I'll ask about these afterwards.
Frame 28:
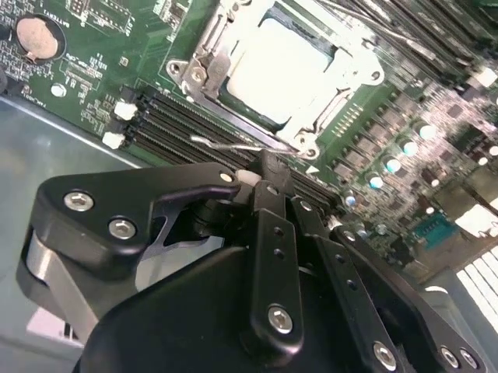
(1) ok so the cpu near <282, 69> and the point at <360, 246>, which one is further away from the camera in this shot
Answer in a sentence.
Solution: The cpu near <282, 69> is farther.
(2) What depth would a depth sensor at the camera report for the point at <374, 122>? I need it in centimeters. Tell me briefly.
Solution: Looks like 18.0 cm.
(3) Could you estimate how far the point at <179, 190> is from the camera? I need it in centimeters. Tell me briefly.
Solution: Close to 9.2 cm.
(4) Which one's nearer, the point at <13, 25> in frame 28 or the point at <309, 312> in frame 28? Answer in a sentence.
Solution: I'd say the point at <309, 312> in frame 28.
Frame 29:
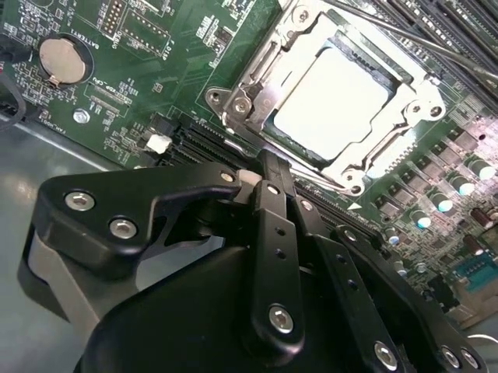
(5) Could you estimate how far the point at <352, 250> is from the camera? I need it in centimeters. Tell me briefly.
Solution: Approximately 10.9 cm.
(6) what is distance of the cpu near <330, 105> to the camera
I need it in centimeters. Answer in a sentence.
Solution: It's about 14.6 cm away.
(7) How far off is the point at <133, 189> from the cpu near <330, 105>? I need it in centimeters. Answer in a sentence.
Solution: I'd say 10.2 cm.
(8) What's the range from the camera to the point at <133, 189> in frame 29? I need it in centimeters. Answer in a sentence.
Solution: I'd say 8.3 cm.
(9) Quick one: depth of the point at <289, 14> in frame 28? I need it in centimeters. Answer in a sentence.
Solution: The camera is 15.1 cm from the point at <289, 14> in frame 28.
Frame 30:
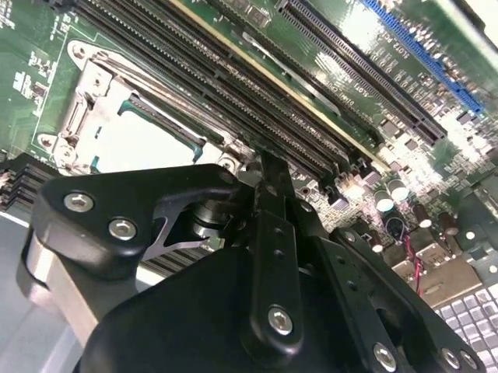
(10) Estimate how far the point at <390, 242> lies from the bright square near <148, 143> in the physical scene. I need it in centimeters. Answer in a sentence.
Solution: They're about 14.6 cm apart.
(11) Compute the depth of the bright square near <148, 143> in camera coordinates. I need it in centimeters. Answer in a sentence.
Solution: It's about 15.0 cm away.
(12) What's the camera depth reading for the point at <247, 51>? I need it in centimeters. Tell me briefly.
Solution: Depth: 12.5 cm.
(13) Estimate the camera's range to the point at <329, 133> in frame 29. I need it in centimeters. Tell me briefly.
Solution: Roughly 15.4 cm.
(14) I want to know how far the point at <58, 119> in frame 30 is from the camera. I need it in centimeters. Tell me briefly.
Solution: Roughly 15.5 cm from the viewpoint.
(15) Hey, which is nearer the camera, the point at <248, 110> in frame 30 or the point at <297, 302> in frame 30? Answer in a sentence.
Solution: It's the point at <297, 302> in frame 30.
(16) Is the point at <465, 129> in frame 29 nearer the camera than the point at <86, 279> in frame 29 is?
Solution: No.
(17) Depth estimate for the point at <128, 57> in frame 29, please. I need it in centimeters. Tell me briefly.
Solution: Estimated at 14.4 cm.
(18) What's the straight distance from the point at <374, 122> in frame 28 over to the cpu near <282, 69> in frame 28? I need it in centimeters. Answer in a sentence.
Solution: My estimate is 6.4 cm.
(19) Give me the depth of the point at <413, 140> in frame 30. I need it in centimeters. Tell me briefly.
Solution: Depth: 14.6 cm.
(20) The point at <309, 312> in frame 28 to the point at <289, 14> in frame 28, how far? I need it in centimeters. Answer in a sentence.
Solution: I get 13.8 cm.
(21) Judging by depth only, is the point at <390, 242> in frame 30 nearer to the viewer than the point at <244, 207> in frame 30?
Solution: No.
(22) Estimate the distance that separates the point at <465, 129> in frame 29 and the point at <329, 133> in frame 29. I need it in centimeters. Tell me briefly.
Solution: Just about 7.3 cm.
